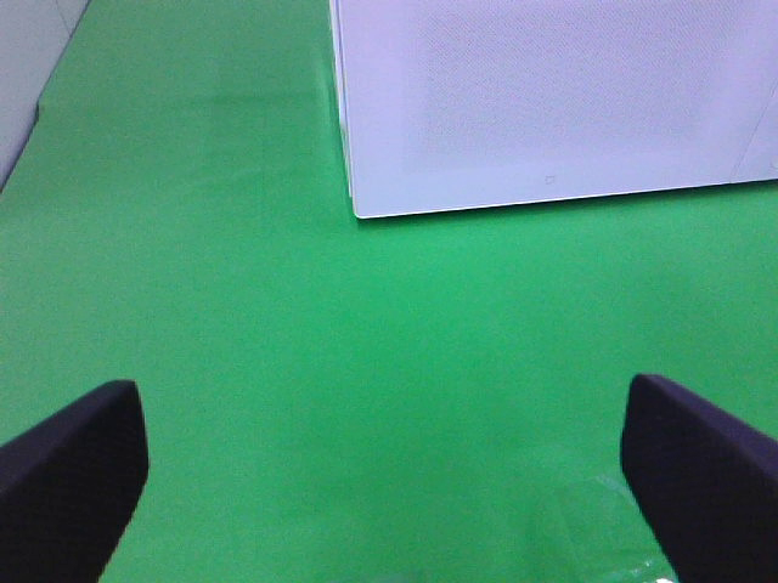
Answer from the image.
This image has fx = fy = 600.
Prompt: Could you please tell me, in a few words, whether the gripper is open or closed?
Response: The gripper is open.

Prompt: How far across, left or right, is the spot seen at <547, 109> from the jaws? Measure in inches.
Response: 5 right

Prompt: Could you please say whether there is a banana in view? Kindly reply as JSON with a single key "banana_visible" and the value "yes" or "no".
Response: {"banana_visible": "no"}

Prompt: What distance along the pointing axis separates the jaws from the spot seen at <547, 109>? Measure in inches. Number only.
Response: 16

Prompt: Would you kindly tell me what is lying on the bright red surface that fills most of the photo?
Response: The surface filling most of the photo is actually green, and nothing is clearly lying on its open central area.

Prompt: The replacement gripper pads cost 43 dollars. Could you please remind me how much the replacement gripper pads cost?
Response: The replacement gripper pads cost 43 dollars.

